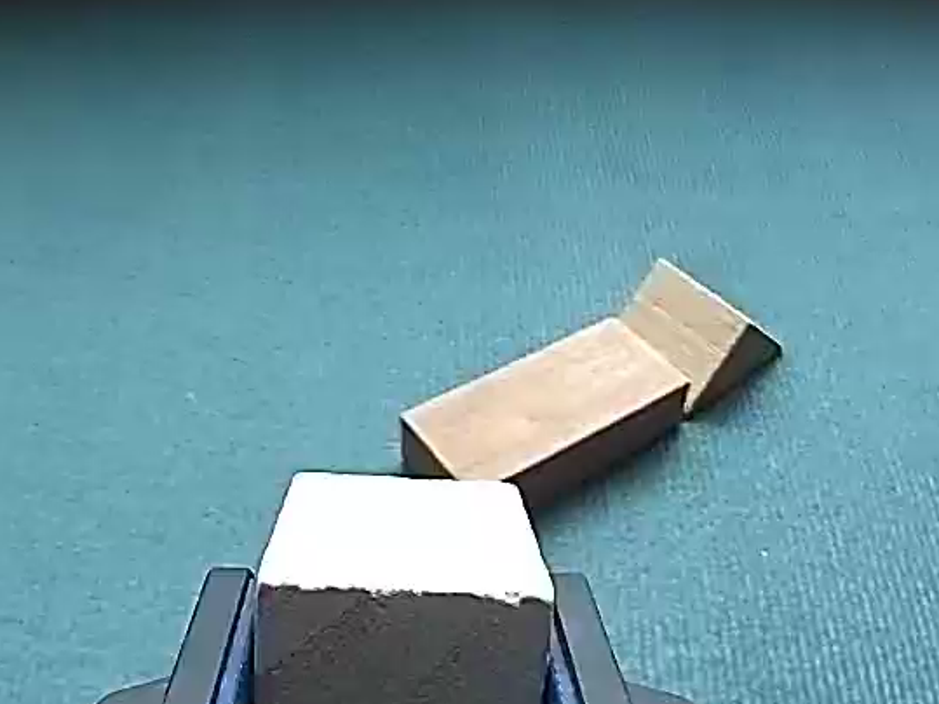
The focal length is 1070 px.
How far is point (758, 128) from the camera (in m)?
0.340
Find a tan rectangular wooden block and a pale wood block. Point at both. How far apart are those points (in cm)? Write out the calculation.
Tan rectangular wooden block: at (594, 394), depth ≈ 22.7 cm
Pale wood block: at (671, 316), depth ≈ 24.9 cm
Gap across the image ≈ 2.8 cm
Depth gap = 24.9 - 22.7 = 2.2 cm
Total distance = √(gap across the image² + depth gap²) = √(2.8² + 2.2²) = 3.6 cm
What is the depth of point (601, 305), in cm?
27.4
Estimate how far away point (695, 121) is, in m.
0.343
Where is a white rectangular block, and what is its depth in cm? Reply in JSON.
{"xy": [401, 622], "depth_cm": 10.0}
